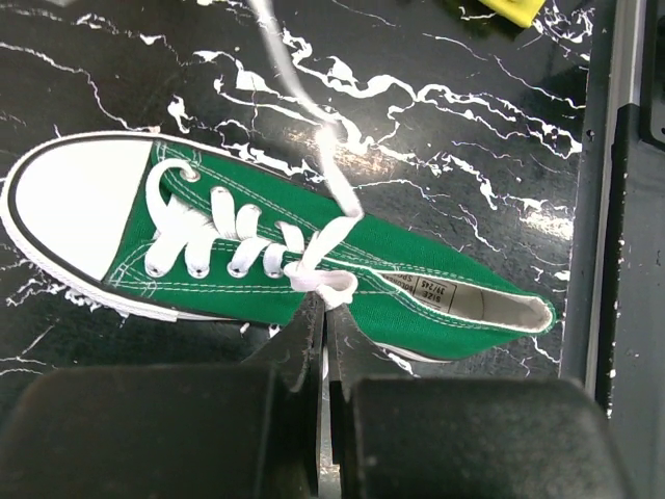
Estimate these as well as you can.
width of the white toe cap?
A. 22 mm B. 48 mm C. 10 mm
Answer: B.
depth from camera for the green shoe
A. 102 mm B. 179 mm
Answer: B.
